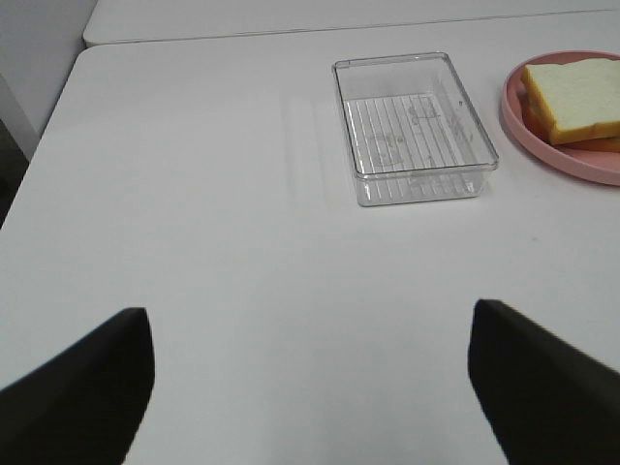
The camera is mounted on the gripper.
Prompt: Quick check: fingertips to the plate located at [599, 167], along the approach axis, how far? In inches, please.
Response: roughly 13.4 inches

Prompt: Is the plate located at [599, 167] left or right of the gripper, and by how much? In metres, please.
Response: 0.283 metres right

